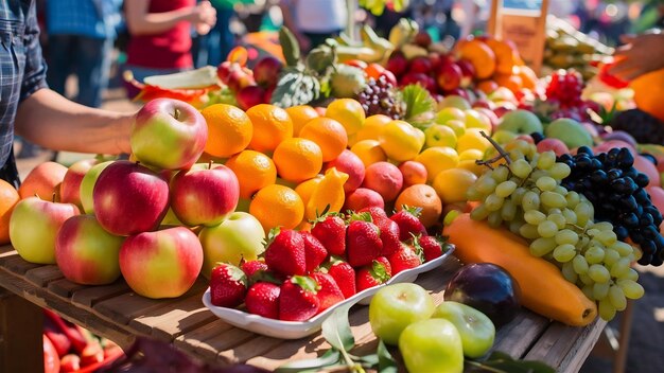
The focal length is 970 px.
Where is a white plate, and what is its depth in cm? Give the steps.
Location: (317, 319)
Opposite edges: (222, 319), (451, 253)
Size in the image = sqrt((451 - 222)^2 + (319 - 253)^2) = 238 px
True size: about 21.3 cm
Distance from the camera = focal length * true size / size in the image = 970 * 21.3 / 238 = 86.8 cm
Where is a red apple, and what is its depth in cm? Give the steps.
Location: (161, 262)
Opposite edges: (121, 270), (202, 253)
Size in the image = sqrt((202 - 121)^2 + (270 - 253)^2) = 83 px
True size: about 7.8 cm
Distance from the camera = focal length * true size / size in the image = 970 * 7.8 / 83 = 91.2 cm
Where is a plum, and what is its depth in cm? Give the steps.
Location: (486, 291)
Opposite edges: (452, 277), (520, 306)
Size in the image = sqrt((520 - 452)^2 + (306 - 277)^2) = 74 px
True size: about 7.1 cm
Distance from the camera = focal length * true size / size in the image = 970 * 7.1 / 74 = 93.1 cm
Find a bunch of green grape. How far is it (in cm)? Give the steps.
Location: (557, 225)
Opposite edges: (495, 165), (640, 297)
Size in the image = sqrt((640 - 495)^2 + (297 - 165)^2) = 196 px
True size: about 20.0 cm
Distance from the camera = focal length * true size / size in the image = 970 * 20.0 / 196 = 99.0 cm
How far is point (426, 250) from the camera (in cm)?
102.1
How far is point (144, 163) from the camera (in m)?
0.937
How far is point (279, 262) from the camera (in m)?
0.884
